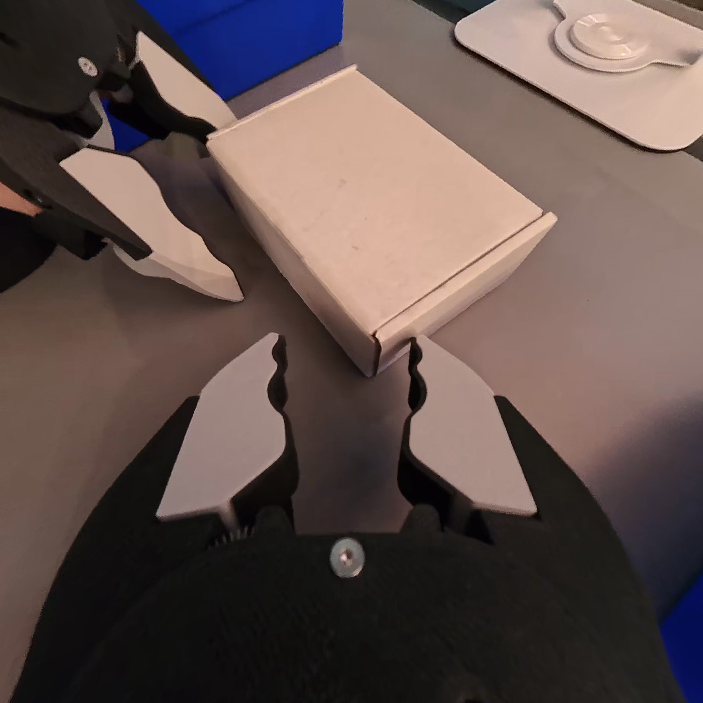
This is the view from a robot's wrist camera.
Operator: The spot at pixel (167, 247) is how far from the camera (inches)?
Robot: Depth: 5.6in.
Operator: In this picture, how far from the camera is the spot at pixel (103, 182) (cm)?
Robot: 12.3cm, roughly.
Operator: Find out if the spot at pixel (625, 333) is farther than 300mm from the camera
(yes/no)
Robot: no
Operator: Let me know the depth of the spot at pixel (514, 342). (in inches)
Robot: The camera is 6.8in from the spot at pixel (514, 342).
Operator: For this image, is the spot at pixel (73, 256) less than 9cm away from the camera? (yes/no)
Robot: no
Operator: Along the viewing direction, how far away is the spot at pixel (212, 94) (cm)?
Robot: Its depth is about 16.8cm.
